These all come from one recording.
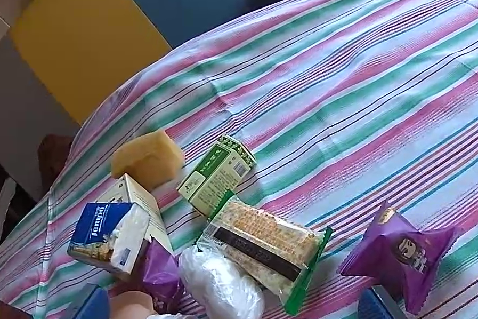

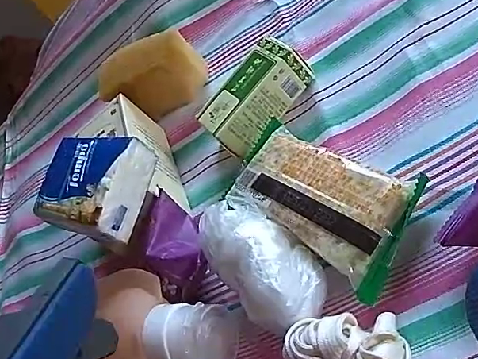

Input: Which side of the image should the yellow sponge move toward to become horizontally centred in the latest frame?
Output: right
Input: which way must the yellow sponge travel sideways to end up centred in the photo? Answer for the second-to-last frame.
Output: right
